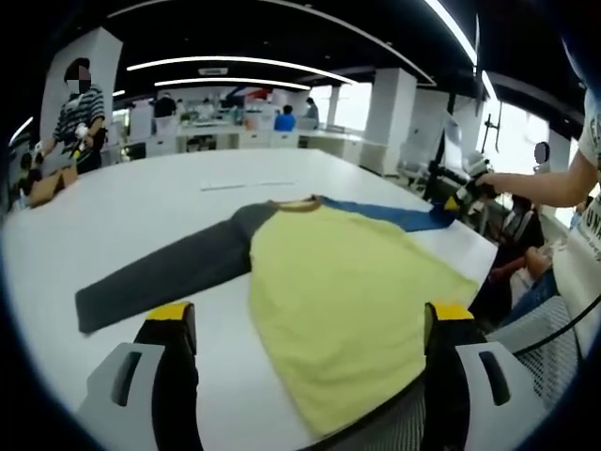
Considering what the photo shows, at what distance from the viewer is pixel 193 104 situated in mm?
4580

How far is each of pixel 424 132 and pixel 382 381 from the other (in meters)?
5.305

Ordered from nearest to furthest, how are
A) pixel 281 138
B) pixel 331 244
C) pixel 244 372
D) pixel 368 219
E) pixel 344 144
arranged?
pixel 244 372, pixel 331 244, pixel 368 219, pixel 281 138, pixel 344 144

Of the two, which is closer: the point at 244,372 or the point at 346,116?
the point at 244,372

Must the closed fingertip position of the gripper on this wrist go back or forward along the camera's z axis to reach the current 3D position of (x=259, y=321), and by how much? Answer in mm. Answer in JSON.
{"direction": "forward", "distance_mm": 76}

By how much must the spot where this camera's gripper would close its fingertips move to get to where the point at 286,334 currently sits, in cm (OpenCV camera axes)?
(-2.2, 7.2, 6.7)

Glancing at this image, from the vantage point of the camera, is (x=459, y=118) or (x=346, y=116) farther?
(x=346, y=116)

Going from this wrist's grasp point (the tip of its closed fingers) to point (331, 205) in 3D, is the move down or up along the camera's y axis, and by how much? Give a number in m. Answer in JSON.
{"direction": "up", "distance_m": 0.090}

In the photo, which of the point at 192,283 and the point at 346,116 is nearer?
the point at 192,283

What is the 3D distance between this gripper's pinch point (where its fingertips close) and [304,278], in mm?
147

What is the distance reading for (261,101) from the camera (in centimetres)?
547.5

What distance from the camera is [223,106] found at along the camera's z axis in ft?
16.687

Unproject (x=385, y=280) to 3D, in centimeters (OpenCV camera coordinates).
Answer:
(11.9, 9.2, 28.4)

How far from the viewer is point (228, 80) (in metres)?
4.851

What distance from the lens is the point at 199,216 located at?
373 millimetres

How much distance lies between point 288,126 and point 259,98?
13.507 ft

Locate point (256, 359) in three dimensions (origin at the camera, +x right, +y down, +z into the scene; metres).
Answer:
(-0.052, 0.137, 0.158)

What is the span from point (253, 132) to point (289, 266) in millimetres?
2335

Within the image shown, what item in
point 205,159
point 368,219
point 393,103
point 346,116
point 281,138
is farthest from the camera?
point 346,116

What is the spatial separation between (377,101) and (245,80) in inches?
165.13

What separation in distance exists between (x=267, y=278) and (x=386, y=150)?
4.221 metres

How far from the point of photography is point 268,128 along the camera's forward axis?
2.375 m

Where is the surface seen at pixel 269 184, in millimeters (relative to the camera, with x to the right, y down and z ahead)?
(-117, -110, 584)

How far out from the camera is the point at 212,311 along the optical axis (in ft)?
0.646

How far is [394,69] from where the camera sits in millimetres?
3161

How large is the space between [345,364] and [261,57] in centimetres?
572.5

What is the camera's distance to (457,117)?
10.429 feet
